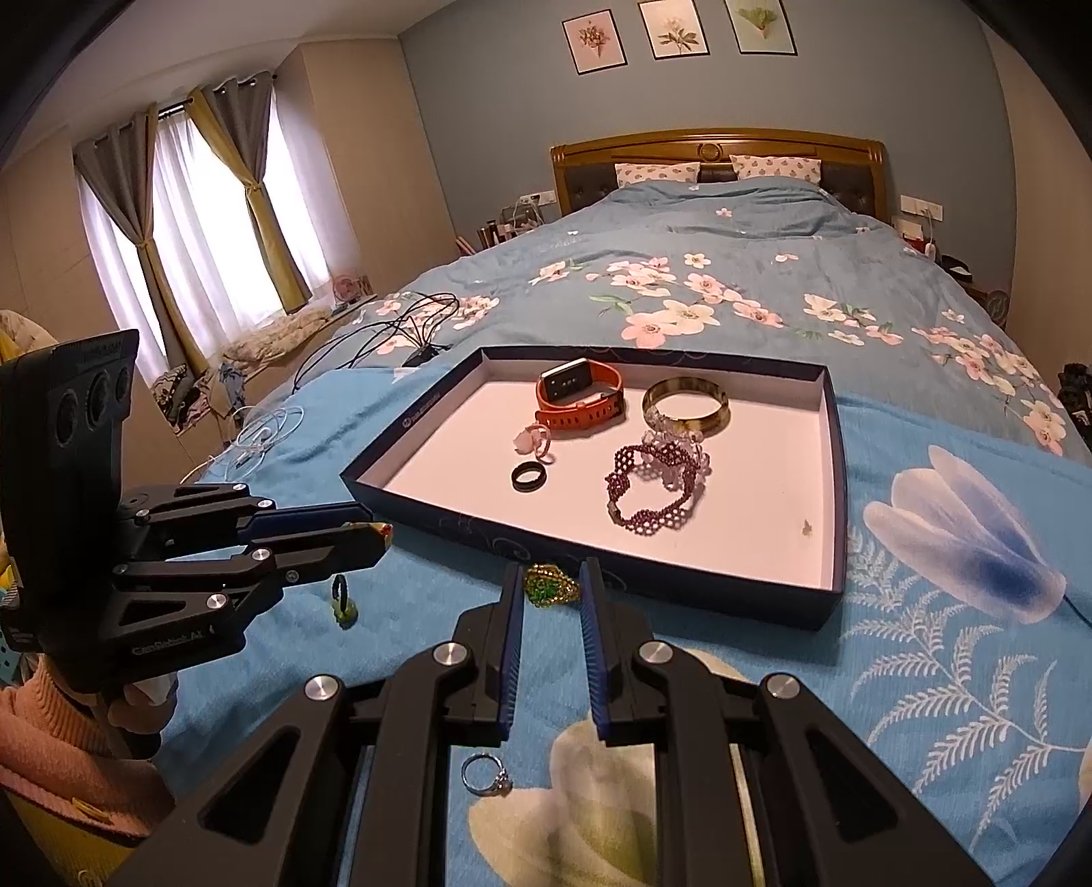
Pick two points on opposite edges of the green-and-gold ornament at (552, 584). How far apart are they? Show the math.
Real size ≈ 1.4 cm
Edge pixels: (552, 563), (552, 606)
Apparent size = 606 - 563 = 43 px
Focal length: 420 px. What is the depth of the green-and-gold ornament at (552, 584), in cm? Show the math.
Depth = focal length * real size / apparent size = 420 * 1.4 / 43 = 13.7 cm
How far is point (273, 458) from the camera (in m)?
0.377
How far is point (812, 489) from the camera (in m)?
0.206
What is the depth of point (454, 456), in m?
0.306
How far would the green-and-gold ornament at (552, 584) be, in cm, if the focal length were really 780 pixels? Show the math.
Depth = focal length * real size / apparent size = 780 * 1.4 / 43 = 25.4 cm
